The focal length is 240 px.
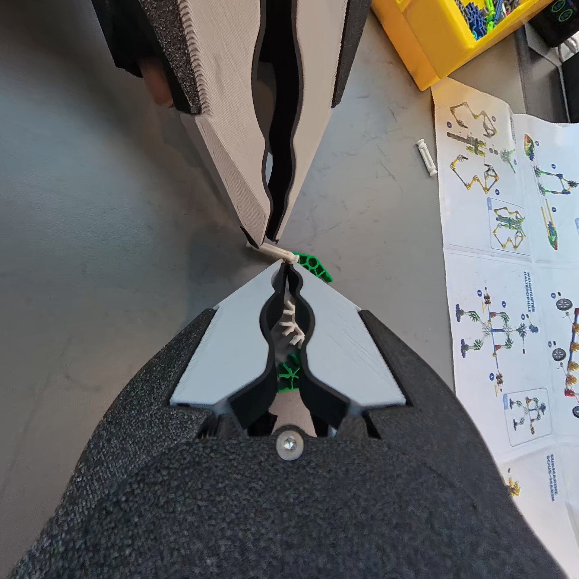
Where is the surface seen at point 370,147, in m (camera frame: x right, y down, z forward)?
(0.067, -0.118, 0.202)

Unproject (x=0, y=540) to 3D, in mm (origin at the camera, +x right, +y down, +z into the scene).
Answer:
(-116, 101, 98)

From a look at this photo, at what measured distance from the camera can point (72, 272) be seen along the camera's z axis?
0.386 ft

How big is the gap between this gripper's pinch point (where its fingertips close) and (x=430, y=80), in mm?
229

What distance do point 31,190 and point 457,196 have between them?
0.314 meters

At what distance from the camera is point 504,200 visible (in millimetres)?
264

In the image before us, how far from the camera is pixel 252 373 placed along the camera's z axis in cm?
7.1

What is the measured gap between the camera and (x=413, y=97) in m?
0.231

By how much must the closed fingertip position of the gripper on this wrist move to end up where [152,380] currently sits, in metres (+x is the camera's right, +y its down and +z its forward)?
(-0.039, 0.040, -0.083)

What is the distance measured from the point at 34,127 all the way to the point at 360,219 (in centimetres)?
19.5

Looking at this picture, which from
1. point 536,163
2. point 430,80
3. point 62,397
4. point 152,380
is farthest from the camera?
point 536,163

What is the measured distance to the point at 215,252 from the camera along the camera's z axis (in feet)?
0.474

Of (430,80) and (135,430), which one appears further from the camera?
(430,80)

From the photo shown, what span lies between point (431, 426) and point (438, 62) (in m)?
0.276

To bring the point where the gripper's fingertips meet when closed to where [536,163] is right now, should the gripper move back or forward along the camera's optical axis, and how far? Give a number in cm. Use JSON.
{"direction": "forward", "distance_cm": 14.2}

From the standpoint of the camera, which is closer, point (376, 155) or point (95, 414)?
point (95, 414)

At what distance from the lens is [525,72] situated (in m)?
0.322

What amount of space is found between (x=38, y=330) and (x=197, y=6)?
0.449 ft

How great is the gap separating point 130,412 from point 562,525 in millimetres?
398

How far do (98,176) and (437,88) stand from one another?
1.022 ft

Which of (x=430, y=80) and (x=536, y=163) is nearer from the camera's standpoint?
(x=430, y=80)

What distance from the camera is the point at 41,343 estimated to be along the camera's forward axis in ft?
0.361

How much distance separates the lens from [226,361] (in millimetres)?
75

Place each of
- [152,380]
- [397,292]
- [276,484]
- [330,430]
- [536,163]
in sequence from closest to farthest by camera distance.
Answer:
1. [276,484]
2. [152,380]
3. [330,430]
4. [397,292]
5. [536,163]

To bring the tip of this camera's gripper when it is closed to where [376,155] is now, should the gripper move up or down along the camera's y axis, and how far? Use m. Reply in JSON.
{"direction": "up", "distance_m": 0.098}

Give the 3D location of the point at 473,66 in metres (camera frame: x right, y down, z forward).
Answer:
(0.209, -0.254, 0.276)

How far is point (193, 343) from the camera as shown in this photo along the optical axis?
0.081 meters
